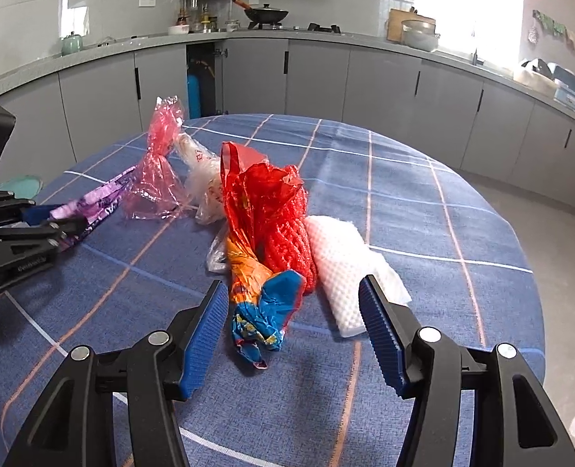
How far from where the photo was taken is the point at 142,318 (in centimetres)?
16.7

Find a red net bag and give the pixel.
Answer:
(269, 212)

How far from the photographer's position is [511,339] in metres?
0.146

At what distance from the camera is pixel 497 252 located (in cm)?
22.1

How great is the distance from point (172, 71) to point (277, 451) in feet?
4.981

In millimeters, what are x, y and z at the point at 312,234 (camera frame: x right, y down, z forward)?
(19, 1, 216)

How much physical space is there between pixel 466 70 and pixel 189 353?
185.1 cm

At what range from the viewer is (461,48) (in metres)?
1.487

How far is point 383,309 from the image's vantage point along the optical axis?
0.301 ft

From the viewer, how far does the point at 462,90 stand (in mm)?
1284

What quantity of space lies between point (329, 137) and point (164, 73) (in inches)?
45.33

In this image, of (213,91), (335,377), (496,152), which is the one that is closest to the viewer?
(335,377)

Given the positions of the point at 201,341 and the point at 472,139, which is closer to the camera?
the point at 201,341

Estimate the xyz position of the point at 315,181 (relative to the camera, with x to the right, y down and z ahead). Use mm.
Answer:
(32, -59, 318)

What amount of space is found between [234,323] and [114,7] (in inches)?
77.98

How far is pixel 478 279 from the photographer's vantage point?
0.196 m

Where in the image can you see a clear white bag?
(202,181)

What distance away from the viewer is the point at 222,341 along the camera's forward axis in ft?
0.526

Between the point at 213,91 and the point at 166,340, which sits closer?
the point at 166,340
